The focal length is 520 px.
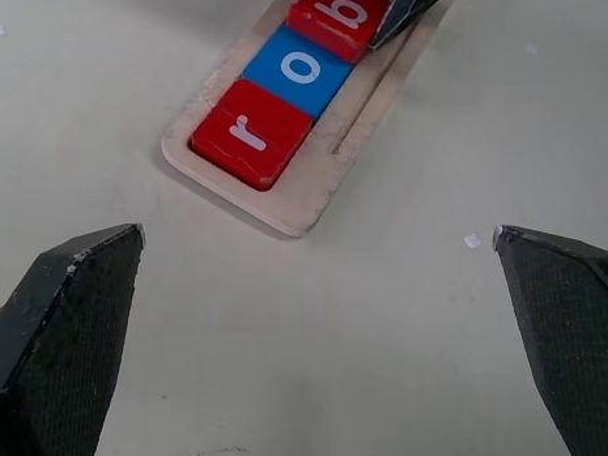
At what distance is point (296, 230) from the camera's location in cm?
16.9

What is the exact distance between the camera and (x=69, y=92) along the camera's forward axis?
0.174m

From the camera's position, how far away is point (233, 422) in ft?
0.482

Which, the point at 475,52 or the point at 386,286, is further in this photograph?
the point at 475,52

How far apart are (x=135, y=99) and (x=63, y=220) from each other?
0.050 m

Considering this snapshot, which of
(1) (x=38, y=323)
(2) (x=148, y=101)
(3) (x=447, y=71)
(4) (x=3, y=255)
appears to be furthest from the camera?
(3) (x=447, y=71)

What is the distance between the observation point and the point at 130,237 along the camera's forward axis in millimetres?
94

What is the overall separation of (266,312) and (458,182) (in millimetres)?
84

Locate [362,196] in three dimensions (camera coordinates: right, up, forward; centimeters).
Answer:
(2.0, 1.1, 18.0)

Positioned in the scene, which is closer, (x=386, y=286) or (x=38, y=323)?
(x=38, y=323)

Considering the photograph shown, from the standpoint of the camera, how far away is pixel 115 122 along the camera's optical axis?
17.4 cm

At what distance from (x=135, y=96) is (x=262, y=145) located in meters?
0.051

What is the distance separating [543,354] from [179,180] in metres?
0.121

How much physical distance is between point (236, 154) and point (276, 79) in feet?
0.113

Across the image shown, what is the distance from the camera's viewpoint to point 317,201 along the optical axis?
17.3 cm

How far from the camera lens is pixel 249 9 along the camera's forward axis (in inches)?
7.92

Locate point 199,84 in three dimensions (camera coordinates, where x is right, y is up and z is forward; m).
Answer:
(-0.038, 0.053, 0.185)

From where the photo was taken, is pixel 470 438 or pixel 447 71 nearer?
pixel 470 438

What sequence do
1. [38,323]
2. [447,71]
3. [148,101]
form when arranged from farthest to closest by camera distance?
[447,71], [148,101], [38,323]

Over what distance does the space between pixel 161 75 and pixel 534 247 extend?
14.3cm

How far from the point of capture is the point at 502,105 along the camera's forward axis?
0.204 metres

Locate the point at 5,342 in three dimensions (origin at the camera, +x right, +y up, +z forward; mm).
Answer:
(-36, -14, 60)

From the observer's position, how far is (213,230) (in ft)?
0.549
